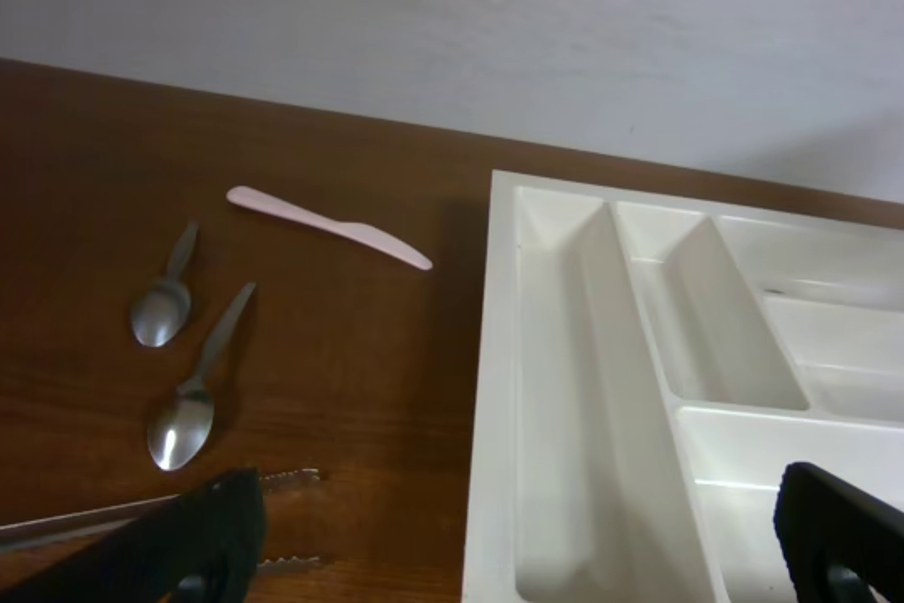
Q1. Camera distance of the spoon at <178, 429> (inches)? Round it.
A1. From the viewpoint of this photo, the spoon at <178, 429> is 10 in away.

Q2. Side of the spoon at <178, 429> with respect to the end effector: left or right?
A2. In this image, the spoon at <178, 429> sits on the gripper's left.

